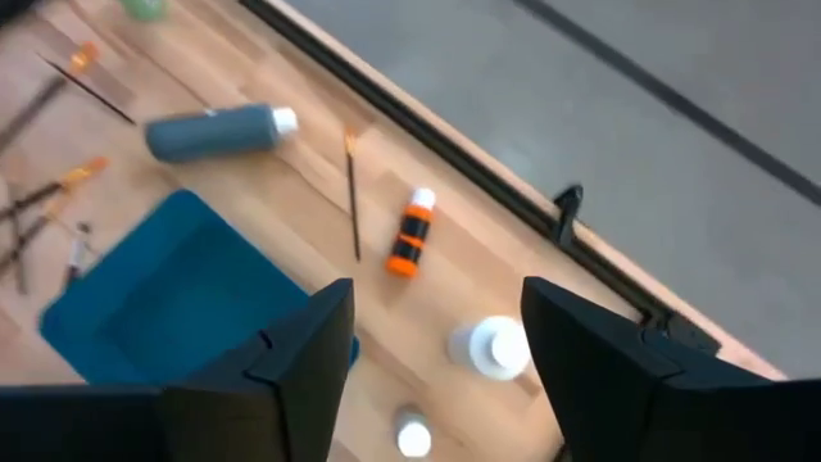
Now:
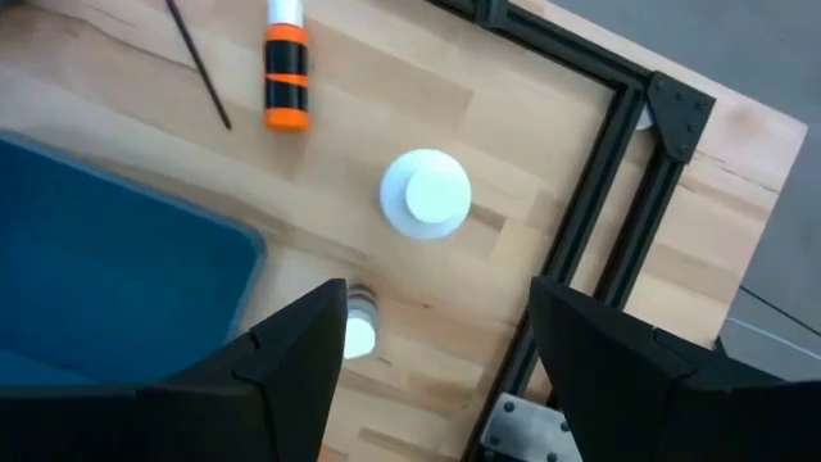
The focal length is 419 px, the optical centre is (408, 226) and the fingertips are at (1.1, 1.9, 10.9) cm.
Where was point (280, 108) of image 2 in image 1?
[401, 258]
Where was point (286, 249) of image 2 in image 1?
[367, 360]
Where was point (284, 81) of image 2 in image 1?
[409, 241]
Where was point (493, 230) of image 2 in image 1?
[528, 395]
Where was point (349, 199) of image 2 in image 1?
[424, 336]
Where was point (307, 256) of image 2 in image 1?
[380, 370]
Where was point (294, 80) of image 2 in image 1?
[416, 242]
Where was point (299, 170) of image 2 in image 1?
[396, 303]
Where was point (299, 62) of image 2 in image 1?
[423, 231]
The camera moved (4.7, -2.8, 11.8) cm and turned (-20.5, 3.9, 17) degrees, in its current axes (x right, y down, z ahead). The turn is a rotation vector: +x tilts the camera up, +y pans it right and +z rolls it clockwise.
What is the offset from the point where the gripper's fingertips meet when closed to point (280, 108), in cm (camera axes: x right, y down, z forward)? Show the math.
In image 1: (401, 258)
Lens distortion: small
Corrected for the turn = (401, 258) rotated by (20.5, -3.9, -17) degrees = (359, 112)
Disparity in x = 359 - 280 = 79 px
Pixels from centre = 359 - 408 = -49 px
Depth = (focal length · move right - pixels from centre · move ahead) / disparity = (419 · 4.7 - (-49) · 11.8) / 79 = (1969.3 - (-578.2)) / 79 = 2547.5 / 79 = 32.2 cm
Right of the camera = (x - centre x) · depth / focal length = (280 - 408) · 32.2 / 419 = -9.8 cm
Down from the camera = (y - centre y) · depth / focal length = (108 - 226) · 32.2 / 419 = -9.1 cm
Offset = (right, down, depth) - fingertips = (-9.8, -9.1, 32.2) - (1.1, 1.9, 10.9) = (-10.9, -11.0, 21.3) cm
Between the fingers? no
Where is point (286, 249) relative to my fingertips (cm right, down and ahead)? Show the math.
In image 1: (367, 360)
Lens distortion: small
Corrected for the turn = (367, 360) rotated by (20.5, -3.9, -17) degrees = (359, 218)
Disparity in x = 359 - 286 = 73 px
Pixels from centre = 359 - 408 = -49 px
Depth = (focal length · move right - pixels from centre · move ahead) / disparity = (419 · 4.7 - (-49) · 11.8) / 73 = (1969.3 - (-578.2)) / 73 = 2547.5 / 73 = 34.9 cm
Right of the camera = (x - centre x) · depth / focal length = (286 - 408) · 34.9 / 419 = -10.2 cm
Down from the camera = (y - centre y) · depth / focal length = (249 - 226) · 34.9 / 419 = 1.9 cm
Offset = (right, down, depth) - fingertips = (-10.2, 1.9, 34.9) - (1.1, 1.9, 10.9) = (-11.3, 0.0, 24.0) cm
Between the fingers? no
